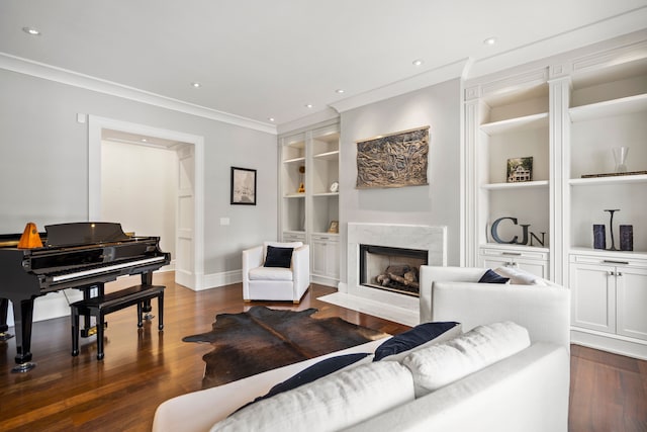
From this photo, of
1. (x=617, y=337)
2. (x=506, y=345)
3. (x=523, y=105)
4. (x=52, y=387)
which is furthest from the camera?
(x=523, y=105)

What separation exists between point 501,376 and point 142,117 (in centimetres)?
484

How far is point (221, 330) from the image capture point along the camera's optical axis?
3170 millimetres

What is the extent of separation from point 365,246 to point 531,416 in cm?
344

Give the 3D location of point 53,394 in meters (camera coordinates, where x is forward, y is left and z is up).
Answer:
(2.07, 1.77, -1.16)

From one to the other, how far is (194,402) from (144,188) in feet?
19.8

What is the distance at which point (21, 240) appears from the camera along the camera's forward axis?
2.61 metres

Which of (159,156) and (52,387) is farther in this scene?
(159,156)

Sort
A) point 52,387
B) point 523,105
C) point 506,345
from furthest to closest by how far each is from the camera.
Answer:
point 523,105
point 52,387
point 506,345

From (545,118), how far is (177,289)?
5204 millimetres

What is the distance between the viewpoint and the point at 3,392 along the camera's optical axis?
2092 mm

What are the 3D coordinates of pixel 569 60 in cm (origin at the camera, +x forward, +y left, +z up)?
(290, -225, 142)

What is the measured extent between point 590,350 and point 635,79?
8.16 feet

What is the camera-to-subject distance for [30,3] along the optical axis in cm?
238

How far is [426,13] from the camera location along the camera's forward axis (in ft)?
8.27

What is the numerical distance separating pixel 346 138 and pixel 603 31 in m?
2.83

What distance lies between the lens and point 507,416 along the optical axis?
0.88 m

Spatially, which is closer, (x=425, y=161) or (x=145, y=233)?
(x=425, y=161)

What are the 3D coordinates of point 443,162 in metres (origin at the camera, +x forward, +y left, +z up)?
(3.61, -1.36, 0.61)

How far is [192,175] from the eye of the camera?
4910mm

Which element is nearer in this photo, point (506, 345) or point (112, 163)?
point (506, 345)

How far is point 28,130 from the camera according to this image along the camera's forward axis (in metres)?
3.43

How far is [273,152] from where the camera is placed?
5891 millimetres
